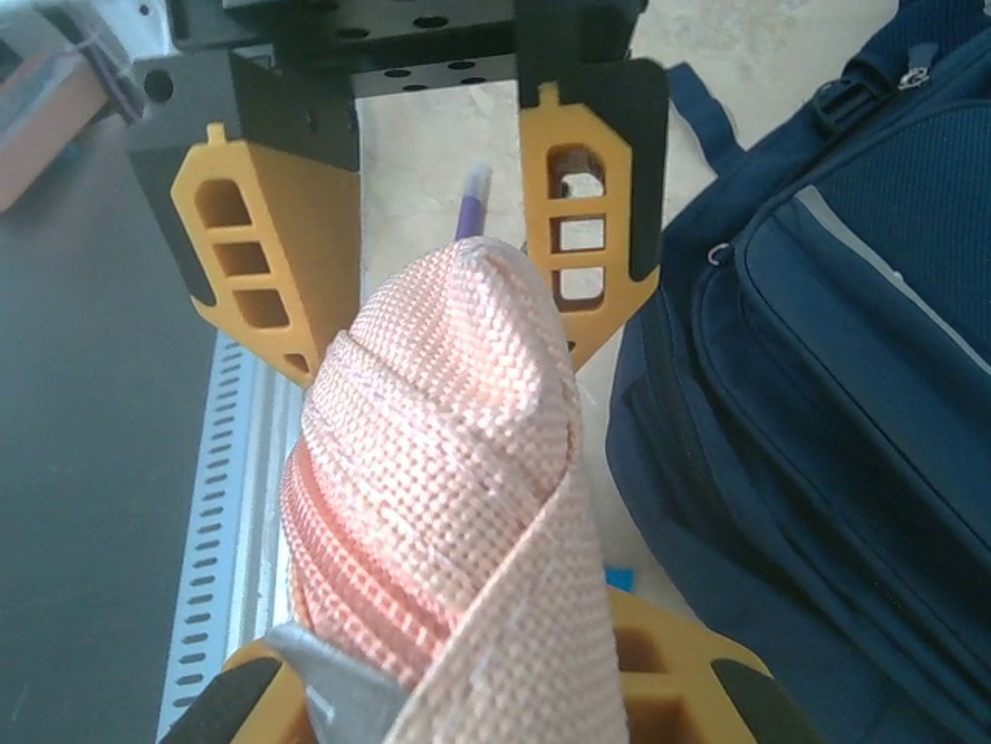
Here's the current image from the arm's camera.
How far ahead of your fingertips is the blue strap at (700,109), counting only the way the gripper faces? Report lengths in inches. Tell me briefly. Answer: Something like 15.0 inches.
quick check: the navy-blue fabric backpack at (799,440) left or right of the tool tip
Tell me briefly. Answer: Should be right.
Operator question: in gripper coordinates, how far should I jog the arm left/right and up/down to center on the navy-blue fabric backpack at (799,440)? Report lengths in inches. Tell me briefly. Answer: Move 4.7 inches to the right and 2.4 inches down.
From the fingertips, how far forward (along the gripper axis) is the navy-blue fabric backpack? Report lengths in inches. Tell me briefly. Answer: 5.2 inches more.
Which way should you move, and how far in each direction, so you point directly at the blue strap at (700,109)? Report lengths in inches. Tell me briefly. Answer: Correction is 5.4 inches to the right and 1.7 inches up.
